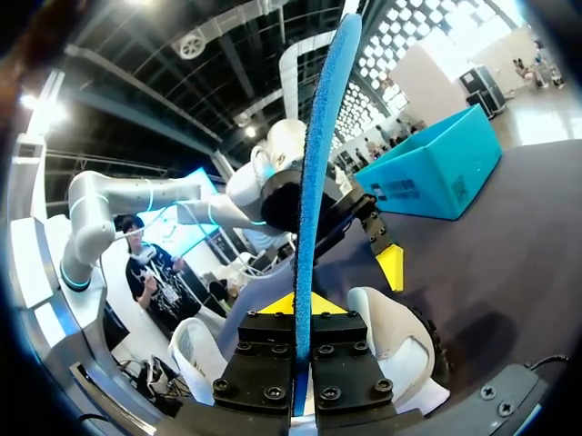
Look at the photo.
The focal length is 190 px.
Pixel (401,311): less than 8 inches from camera?
[A] No
[B] Yes
Answer: B
The insole at (319,173) vs pixel (441,341), which is nearer the lens?
[A] the insole at (319,173)
[B] pixel (441,341)
Answer: A
Compute the depth of pixel (419,256) in camera coordinates.
[A] 22.4 inches
[B] 10.5 inches
Answer: B
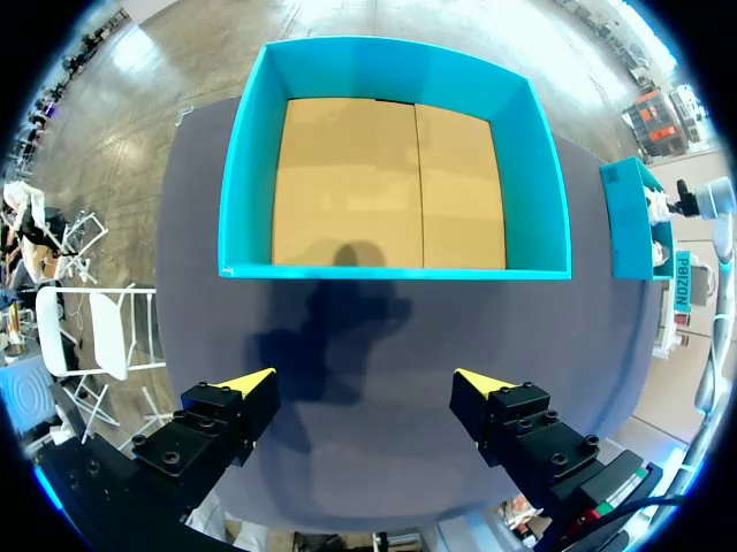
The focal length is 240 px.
Pixel (441,350): less than 24 inches from camera?
[A] No
[B] Yes
Answer: B
Pixel (437,207) vs the box at (392,275), which is nearer the lens?
[A] pixel (437,207)
[B] the box at (392,275)
Answer: B
Compute the depth of pixel (192,217) in camera coordinates.
[A] 8.2 inches
[B] 12.2 inches
Answer: B
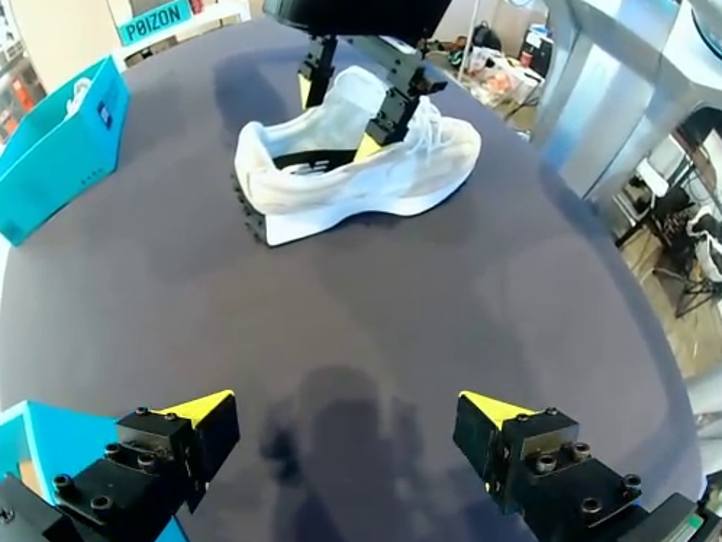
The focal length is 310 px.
Pixel (284,286): less than 20 inches from camera?
[A] Yes
[B] No
Answer: A
Pixel (119,93) vs pixel (112,294), which is nearer the lens?
[A] pixel (119,93)
[B] pixel (112,294)
Answer: B
Compute the depth of the sneaker at (431,173) in camera coordinates.
[A] 19.2 inches
[B] 12.2 inches
[C] 30.3 inches
[D] 7.7 inches
Answer: B
